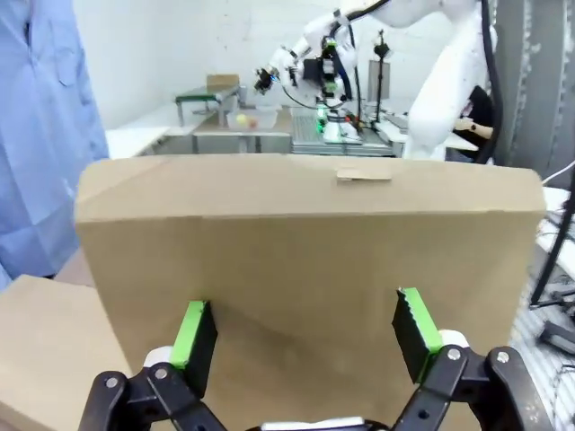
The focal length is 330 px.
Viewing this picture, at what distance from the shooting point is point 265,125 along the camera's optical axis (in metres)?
1.774

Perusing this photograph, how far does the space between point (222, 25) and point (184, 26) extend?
0.394 metres

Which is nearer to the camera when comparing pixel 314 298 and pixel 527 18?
pixel 314 298

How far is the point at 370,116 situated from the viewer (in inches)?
92.98

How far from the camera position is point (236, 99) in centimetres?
234.7

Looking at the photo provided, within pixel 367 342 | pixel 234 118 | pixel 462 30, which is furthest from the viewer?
pixel 234 118

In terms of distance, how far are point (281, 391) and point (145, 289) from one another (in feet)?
0.267

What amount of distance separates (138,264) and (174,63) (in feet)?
11.133

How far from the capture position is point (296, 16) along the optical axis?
2.664m

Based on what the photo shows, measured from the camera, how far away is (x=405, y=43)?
275.5cm

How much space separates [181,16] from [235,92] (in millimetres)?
1306

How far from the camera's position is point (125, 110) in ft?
8.161

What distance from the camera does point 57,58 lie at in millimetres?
498

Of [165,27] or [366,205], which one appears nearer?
[366,205]

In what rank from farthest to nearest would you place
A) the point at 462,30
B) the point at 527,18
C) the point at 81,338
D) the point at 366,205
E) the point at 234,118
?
1. the point at 527,18
2. the point at 234,118
3. the point at 462,30
4. the point at 81,338
5. the point at 366,205

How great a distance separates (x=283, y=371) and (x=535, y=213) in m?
0.134

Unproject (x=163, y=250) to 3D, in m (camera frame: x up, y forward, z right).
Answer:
(-0.011, 0.113, -0.046)

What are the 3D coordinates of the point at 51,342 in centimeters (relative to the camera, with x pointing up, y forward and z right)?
(-11.7, 23.7, -22.5)

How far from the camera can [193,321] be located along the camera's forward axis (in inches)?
4.39

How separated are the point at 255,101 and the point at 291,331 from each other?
2845 millimetres

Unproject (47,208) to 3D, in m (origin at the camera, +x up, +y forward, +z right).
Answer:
(0.022, 0.502, -0.457)

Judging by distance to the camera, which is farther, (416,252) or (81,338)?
(81,338)

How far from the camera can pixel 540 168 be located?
2.314 m
